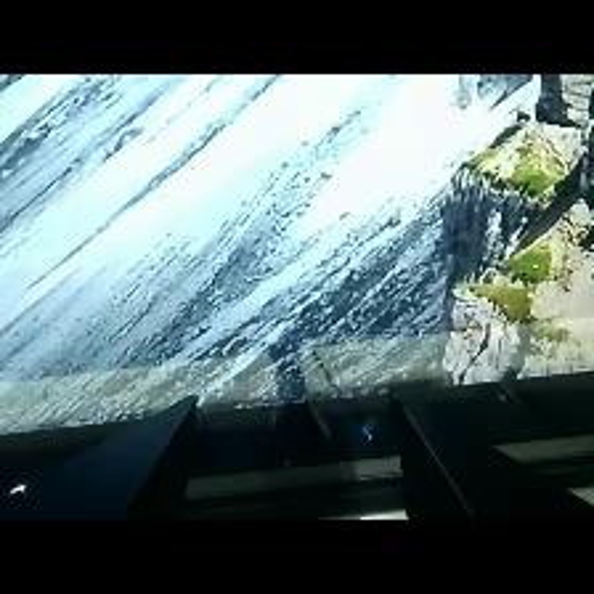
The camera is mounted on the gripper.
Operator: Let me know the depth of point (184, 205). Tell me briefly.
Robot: About 10.6 inches from the camera.
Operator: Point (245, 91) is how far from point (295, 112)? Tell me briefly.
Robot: About 0.9 inches, straight-line.
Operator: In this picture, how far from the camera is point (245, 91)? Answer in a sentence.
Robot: That's 10.2 inches.
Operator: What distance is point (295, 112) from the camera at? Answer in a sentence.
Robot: It's about 10.2 inches away.
